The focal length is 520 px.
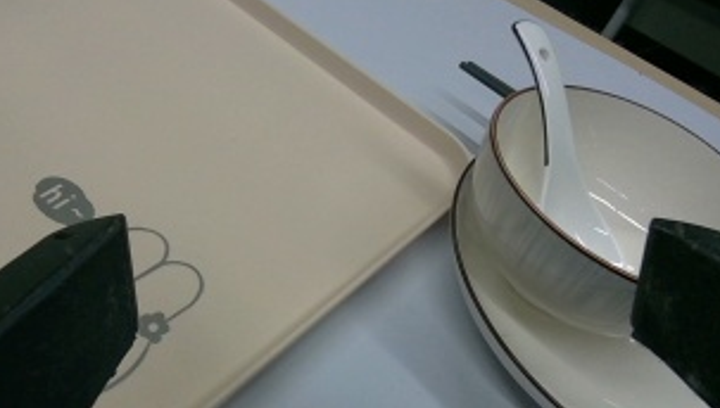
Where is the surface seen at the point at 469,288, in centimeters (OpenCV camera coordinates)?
(4.2, 3.3, 20.4)

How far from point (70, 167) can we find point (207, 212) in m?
0.066

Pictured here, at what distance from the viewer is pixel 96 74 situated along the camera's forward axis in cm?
27.3

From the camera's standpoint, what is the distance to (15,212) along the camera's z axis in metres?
0.208

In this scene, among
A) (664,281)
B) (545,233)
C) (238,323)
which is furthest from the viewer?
(238,323)

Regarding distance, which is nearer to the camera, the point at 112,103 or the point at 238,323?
the point at 238,323

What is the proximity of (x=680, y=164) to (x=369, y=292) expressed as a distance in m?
0.154

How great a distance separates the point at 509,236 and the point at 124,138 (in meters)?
0.185

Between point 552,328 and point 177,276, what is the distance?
16.3 centimetres

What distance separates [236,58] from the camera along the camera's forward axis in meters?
0.313

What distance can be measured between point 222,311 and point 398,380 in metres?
0.074

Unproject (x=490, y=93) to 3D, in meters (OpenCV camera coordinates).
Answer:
(0.090, -0.077, 0.362)

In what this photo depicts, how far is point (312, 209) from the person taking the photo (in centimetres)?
24.9

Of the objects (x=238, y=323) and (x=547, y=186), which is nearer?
(x=238, y=323)

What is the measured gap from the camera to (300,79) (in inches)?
12.35

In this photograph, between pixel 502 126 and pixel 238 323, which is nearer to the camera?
pixel 238 323

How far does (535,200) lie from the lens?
0.766ft

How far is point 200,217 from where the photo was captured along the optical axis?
9.06 inches

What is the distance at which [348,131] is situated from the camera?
293 mm

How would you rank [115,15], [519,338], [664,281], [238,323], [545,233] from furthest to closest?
[115,15], [519,338], [238,323], [545,233], [664,281]

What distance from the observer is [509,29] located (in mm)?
436

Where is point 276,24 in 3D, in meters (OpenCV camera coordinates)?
(-0.055, -0.119, 0.340)

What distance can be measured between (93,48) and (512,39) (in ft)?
1.024
